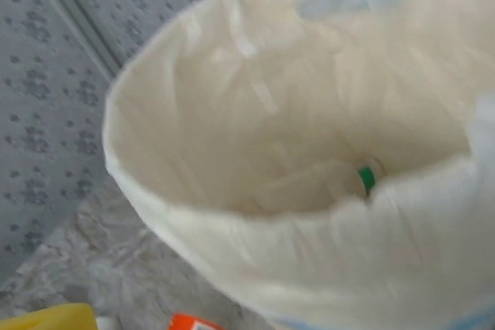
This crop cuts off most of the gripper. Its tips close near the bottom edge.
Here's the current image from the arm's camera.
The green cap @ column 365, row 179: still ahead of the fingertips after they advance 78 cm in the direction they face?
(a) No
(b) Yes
(a) No
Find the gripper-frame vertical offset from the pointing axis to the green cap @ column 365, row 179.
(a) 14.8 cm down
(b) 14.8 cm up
(a) 14.8 cm down
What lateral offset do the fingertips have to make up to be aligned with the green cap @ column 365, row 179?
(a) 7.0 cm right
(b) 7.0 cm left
(a) 7.0 cm right
